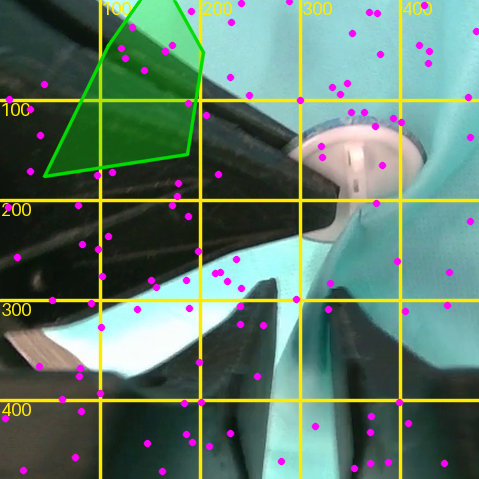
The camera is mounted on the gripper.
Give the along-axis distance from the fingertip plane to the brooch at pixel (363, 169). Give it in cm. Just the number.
0.9
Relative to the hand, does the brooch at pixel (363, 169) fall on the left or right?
right
